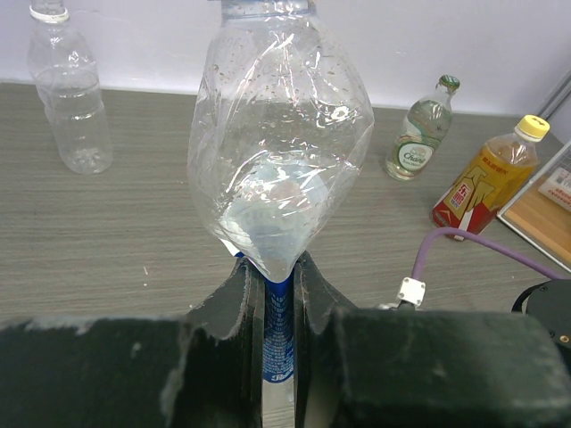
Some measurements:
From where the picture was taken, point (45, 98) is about 37.6 centimetres away.
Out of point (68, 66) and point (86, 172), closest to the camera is point (68, 66).
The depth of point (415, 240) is 49.3 centimetres.
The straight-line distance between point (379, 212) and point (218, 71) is 44.8 centimetres.
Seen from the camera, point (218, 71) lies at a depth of 9.8 centimetres.
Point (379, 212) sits 51.6 centimetres from the camera.
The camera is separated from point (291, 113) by 9.6 centimetres.
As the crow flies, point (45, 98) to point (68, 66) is 4.7 centimetres.
